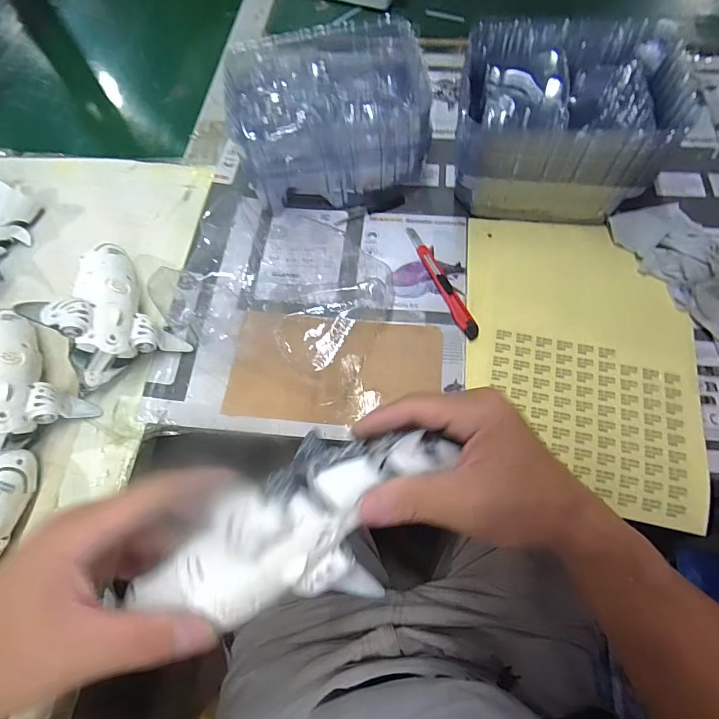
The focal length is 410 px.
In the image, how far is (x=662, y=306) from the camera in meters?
0.41

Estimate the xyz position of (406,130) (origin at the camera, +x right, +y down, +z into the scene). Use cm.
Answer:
(4.9, -23.3, 41.9)

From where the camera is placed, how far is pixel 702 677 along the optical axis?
0.24m

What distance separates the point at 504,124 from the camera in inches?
16.20

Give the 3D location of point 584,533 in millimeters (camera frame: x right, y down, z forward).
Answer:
(126, 96, 228)

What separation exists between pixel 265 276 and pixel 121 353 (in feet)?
0.53

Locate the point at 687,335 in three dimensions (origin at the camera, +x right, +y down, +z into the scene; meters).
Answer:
(0.328, -0.025, 0.404)

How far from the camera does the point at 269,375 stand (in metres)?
0.41

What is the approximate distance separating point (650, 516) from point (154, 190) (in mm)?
625

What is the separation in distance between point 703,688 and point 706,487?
163 millimetres

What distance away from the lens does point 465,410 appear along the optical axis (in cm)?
23.2

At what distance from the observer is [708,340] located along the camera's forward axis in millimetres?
400

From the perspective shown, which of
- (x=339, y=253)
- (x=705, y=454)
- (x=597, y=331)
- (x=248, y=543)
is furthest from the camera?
(x=339, y=253)

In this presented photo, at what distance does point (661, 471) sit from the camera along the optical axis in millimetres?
354

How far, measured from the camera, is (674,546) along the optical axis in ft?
2.00

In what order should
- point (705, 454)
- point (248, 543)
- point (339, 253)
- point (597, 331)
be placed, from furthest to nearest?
point (339, 253) → point (597, 331) → point (705, 454) → point (248, 543)

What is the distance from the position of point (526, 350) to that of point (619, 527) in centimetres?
19.8

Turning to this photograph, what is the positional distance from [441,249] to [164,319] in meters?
0.31

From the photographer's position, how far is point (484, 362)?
1.332ft

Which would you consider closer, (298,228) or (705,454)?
(705,454)

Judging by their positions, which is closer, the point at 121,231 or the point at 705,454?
the point at 705,454

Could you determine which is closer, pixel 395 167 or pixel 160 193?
pixel 395 167

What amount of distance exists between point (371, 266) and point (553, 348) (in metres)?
0.21
